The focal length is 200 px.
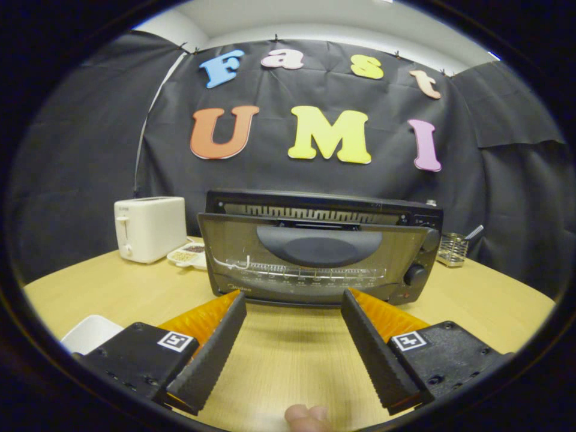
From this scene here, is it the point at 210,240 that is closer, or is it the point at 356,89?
the point at 210,240

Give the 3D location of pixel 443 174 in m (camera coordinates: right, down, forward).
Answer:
(0.707, -0.231, 0.677)

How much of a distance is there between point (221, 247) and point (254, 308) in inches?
4.99

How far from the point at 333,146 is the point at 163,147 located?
783mm

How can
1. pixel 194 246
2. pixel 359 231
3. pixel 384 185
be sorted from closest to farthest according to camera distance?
pixel 359 231 → pixel 194 246 → pixel 384 185

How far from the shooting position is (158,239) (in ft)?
1.346

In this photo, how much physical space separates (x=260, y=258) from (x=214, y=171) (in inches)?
26.29

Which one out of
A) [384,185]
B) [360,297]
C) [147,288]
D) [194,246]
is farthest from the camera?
[384,185]

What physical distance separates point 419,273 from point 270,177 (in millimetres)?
649

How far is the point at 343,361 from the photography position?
151 mm

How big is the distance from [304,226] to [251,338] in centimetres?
17.0

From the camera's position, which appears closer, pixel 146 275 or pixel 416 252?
pixel 416 252

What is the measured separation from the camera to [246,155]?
0.759 metres

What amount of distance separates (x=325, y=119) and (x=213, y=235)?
2.601ft

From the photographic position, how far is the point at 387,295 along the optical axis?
226mm

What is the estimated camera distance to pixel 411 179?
0.699 m

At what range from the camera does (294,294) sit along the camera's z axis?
0.738 ft

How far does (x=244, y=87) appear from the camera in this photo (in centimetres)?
78.4

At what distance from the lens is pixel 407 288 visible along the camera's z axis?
0.732 feet

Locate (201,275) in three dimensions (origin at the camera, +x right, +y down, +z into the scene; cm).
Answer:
(-17.6, 13.7, 35.6)

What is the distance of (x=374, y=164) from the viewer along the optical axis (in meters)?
0.726

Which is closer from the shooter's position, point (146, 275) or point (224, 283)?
point (224, 283)

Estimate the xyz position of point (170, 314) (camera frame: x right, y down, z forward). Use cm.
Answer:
(-17.2, 15.9, 21.1)
